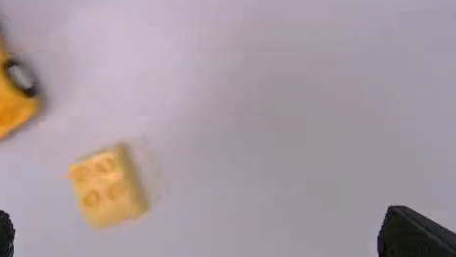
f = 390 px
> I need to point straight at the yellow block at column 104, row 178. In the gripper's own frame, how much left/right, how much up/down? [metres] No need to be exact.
left: 0.06 m; down: 0.08 m
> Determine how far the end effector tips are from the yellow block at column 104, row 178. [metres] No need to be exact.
0.15 m
